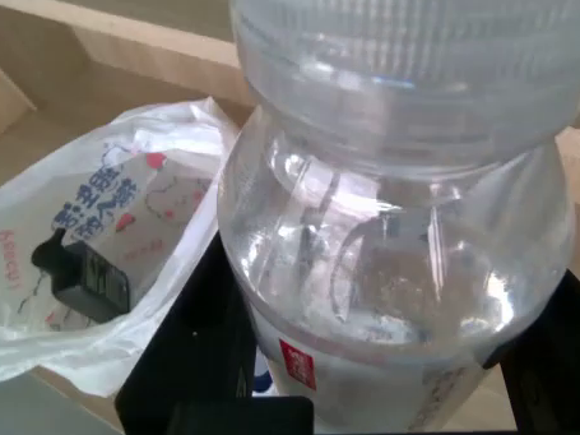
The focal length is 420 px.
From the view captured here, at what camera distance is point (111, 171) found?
21.98 inches

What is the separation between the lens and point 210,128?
45.6 cm

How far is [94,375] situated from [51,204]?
0.683 ft

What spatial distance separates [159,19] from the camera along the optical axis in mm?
448

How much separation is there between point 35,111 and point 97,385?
1.767 ft

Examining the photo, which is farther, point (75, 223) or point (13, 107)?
point (13, 107)

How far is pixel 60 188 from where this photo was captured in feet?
1.707

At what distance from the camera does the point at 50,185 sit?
50.8 cm

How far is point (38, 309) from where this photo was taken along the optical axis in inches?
20.87

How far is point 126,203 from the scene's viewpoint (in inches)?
23.03

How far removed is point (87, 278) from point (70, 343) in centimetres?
8.6

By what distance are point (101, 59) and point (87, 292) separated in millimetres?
505

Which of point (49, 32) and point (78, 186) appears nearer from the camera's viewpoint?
point (78, 186)

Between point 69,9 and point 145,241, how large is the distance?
29.2 cm

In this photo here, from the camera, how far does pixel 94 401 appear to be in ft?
1.667

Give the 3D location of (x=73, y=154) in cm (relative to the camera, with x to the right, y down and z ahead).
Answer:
(-25.0, -7.3, 50.7)

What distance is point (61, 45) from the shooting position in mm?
789

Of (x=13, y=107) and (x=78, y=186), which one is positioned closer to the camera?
(x=78, y=186)

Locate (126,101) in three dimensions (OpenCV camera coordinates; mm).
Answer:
(-285, -205, 760)

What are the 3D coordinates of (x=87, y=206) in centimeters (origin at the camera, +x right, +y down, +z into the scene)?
(-25.6, -1.5, 55.4)

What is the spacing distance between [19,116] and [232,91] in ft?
1.354
